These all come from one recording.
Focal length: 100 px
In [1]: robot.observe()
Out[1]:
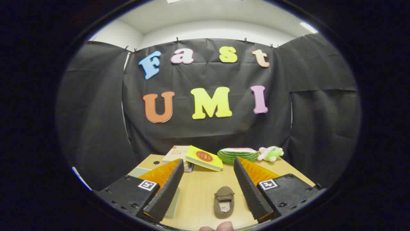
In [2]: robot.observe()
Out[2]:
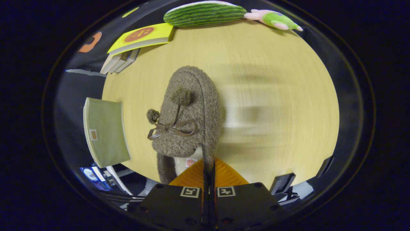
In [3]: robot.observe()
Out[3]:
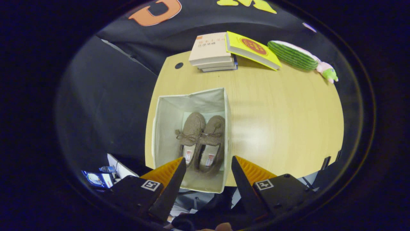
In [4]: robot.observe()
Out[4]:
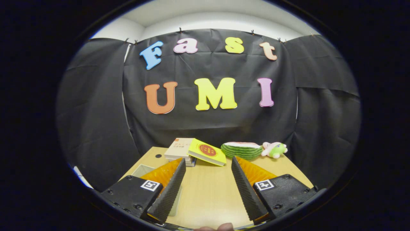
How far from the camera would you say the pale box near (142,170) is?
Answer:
approx. 36.8 centimeters
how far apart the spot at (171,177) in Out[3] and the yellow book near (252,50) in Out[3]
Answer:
approx. 48.4 centimeters
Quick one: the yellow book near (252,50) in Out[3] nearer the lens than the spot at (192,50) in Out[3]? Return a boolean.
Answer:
true
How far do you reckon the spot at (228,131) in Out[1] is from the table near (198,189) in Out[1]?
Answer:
approx. 59.5 centimeters
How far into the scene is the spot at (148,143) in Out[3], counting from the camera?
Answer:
approx. 46.3 centimeters
